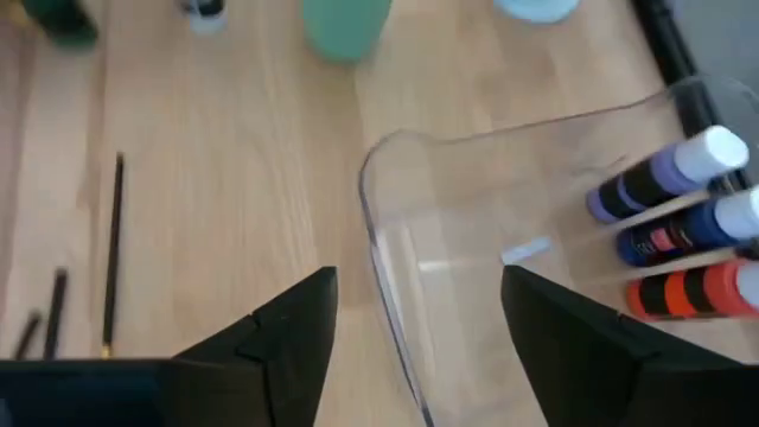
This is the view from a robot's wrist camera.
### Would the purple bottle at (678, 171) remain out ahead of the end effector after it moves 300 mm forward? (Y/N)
N

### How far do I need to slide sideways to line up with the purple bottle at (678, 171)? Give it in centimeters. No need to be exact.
right: 17

